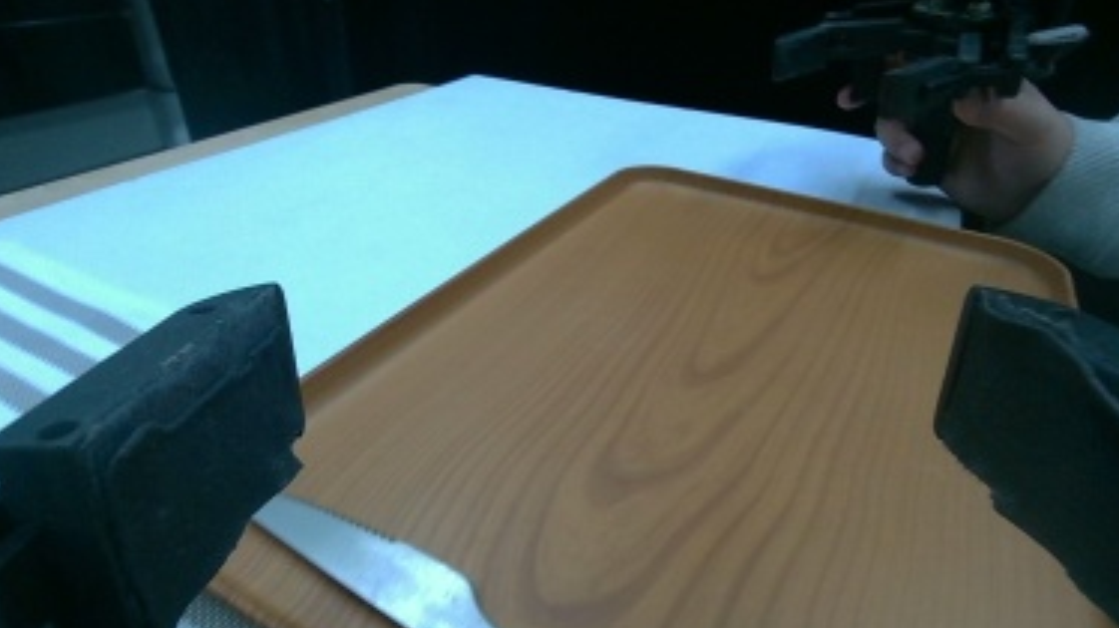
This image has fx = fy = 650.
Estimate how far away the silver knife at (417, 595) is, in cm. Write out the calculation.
Physical span ≈ 1.9 cm
Opposite edges: (398, 624), (438, 564)
Apparent span = √((438 - 398)² + (624 - 564)²) = 72 px
Distance from the camera = focal length · physical span / apparent span = 650 · 1.9 / 72 = 17.2 cm
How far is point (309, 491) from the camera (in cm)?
20.8
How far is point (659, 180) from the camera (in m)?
0.454
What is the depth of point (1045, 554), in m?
0.199
